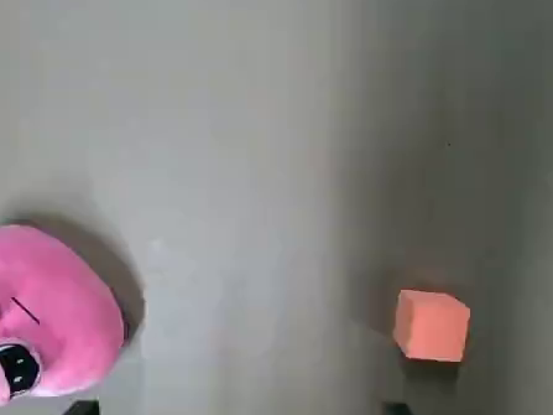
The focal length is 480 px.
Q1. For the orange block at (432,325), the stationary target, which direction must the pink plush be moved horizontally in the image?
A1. right

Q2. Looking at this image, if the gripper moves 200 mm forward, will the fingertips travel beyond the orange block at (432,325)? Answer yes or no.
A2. no

